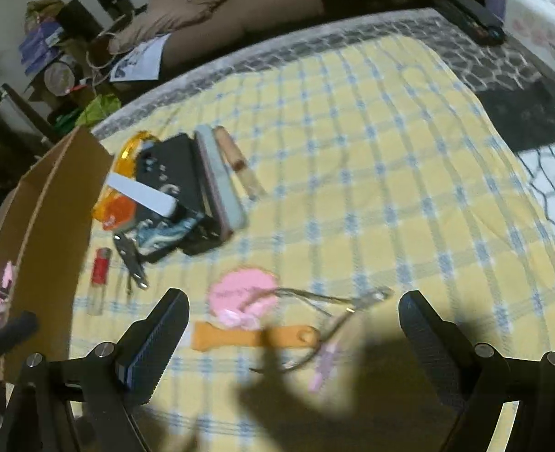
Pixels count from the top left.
Q1. What distance separates the point at x=296, y=189 from the point at x=455, y=332?
A: 0.09 meters
B: 0.06 meters
C: 0.13 meters
D: 0.18 meters
A1. D

Q2. Depth-wise, which is further back, the point at x=60, y=118 or the point at x=455, y=332?
A: the point at x=60, y=118
B: the point at x=455, y=332
A2. A

Q3. Which is farther from the spot the photo was taken from, the point at x=155, y=182 or the point at x=296, y=189?
A: the point at x=296, y=189
B: the point at x=155, y=182
A3. B

Q4. what's the real distance the point at x=461, y=52 to the point at x=60, y=118
A: 0.45 meters
B: 1.98 meters
C: 0.95 meters
A4. B

